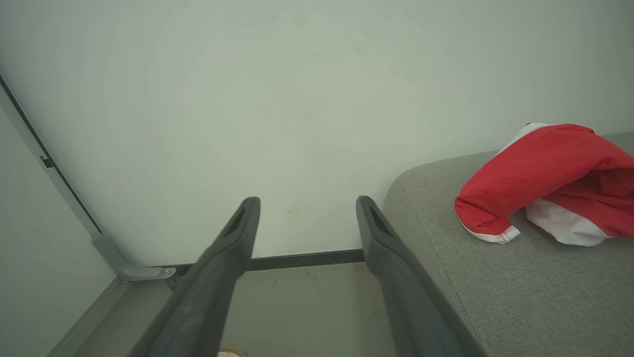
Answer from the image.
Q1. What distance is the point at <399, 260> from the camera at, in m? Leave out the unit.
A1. 0.076

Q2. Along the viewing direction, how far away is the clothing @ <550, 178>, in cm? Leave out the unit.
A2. 22.3

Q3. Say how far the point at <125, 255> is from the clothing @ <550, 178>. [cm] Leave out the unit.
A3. 109.7

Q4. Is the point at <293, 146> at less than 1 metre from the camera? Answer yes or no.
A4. yes

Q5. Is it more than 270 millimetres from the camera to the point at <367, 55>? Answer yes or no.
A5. yes

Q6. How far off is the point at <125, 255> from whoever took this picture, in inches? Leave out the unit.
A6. 32.0

